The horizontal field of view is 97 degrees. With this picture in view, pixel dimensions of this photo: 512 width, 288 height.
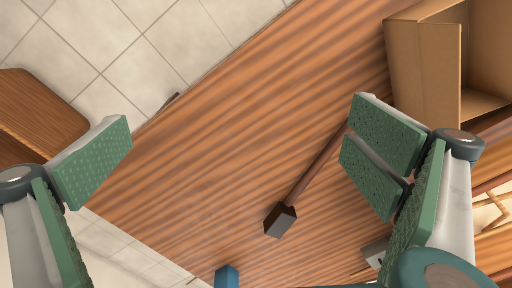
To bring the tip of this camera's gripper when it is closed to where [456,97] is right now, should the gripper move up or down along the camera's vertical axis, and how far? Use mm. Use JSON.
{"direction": "up", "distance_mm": 57}

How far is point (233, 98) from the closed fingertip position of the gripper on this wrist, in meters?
0.326

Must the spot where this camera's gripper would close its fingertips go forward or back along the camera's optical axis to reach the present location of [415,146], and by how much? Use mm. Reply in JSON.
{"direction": "back", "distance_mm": 64}

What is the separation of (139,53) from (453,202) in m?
1.271

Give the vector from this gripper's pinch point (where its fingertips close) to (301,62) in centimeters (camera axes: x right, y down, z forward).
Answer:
(10.3, -15.4, 28.5)

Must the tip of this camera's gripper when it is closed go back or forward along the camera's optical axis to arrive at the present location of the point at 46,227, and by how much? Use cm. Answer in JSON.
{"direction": "back", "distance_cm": 9.9}

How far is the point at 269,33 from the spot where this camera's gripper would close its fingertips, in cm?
32.5

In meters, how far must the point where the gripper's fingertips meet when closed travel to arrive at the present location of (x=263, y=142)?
0.370

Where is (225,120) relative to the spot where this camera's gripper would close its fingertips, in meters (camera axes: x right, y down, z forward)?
(-0.057, -0.042, 0.335)

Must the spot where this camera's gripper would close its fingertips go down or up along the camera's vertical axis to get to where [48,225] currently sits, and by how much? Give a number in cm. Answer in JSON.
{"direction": "down", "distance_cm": 3.8}

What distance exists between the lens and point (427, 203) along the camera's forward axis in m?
0.067

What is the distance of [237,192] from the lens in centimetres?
61.4

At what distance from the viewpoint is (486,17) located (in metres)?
0.405

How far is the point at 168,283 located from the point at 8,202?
234.5cm

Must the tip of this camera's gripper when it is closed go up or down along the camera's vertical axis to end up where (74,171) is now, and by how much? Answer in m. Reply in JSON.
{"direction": "down", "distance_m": 0.024}

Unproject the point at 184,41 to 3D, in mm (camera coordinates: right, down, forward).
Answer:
(-337, -484, 1076)

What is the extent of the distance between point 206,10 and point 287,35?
759 millimetres

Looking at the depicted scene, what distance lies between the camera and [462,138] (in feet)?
0.333

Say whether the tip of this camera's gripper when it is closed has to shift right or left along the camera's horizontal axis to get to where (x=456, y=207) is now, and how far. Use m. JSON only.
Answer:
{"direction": "right", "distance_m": 0.076}

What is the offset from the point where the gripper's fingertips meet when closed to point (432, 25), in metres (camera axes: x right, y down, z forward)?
(0.258, -0.155, 0.143)
